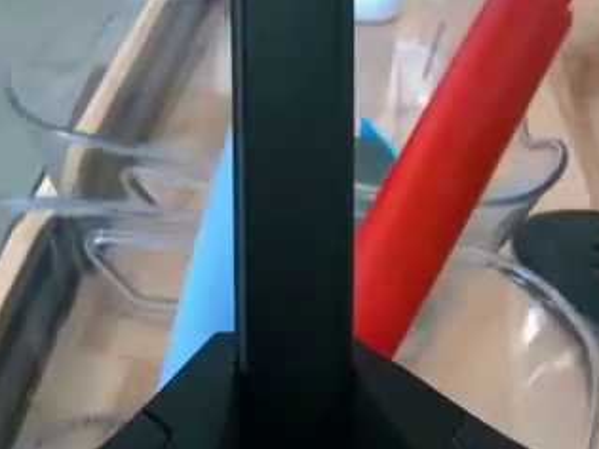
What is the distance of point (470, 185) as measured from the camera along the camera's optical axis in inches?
5.84

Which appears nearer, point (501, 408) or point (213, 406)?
point (213, 406)

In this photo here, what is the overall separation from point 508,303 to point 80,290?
18.7cm

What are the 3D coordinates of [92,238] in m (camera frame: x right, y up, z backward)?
(-0.096, -0.007, -0.275)

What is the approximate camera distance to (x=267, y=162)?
0.081m

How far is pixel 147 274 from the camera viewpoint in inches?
10.59

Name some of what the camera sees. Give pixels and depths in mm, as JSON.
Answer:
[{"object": "red handle", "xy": [464, 153], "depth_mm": 147}, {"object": "tub", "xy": [92, 231], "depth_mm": 276}, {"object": "black handle", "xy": [293, 153], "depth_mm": 81}]

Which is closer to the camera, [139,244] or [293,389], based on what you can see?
[293,389]

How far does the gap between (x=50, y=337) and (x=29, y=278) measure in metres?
0.026

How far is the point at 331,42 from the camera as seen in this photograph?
0.081 m

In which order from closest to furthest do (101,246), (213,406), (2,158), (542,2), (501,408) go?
(213,406)
(542,2)
(501,408)
(101,246)
(2,158)

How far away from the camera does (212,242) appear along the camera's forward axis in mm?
141

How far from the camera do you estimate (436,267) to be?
146 mm

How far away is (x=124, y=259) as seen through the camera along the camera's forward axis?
0.273 meters

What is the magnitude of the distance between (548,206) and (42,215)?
244 mm

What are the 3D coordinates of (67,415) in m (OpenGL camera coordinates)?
(-0.088, -0.073, -0.223)

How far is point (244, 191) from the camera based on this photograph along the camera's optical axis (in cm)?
8.1
